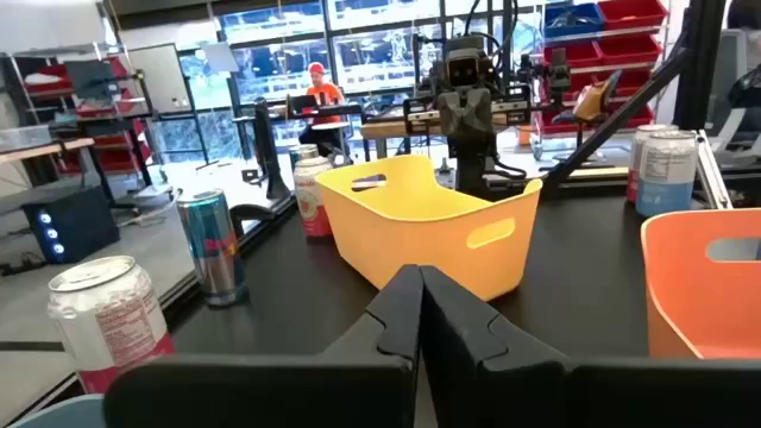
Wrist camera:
Which half of a mirrored copy of this photo contains the slim blue-silver can at (x=213, y=243), right or left?
=> right
If the slim blue-silver can at (x=213, y=243) gets picked up only if it is not closer to the camera than the pink-white can at (x=109, y=315), does the slim blue-silver can at (x=213, y=243) get picked up?
=> yes
